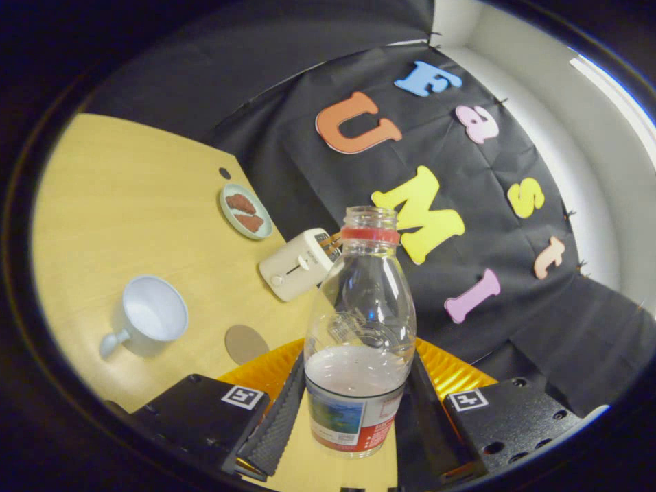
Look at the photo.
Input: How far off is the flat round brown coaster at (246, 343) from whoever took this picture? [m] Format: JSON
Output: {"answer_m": 0.310}
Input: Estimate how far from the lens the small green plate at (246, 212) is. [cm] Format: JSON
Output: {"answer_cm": 59.0}
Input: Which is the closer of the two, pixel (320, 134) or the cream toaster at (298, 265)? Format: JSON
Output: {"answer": "cream toaster at (298, 265)"}
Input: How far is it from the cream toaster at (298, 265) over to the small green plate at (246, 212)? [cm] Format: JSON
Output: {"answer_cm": 25.8}
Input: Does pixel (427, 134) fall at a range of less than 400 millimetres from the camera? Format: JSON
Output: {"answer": false}
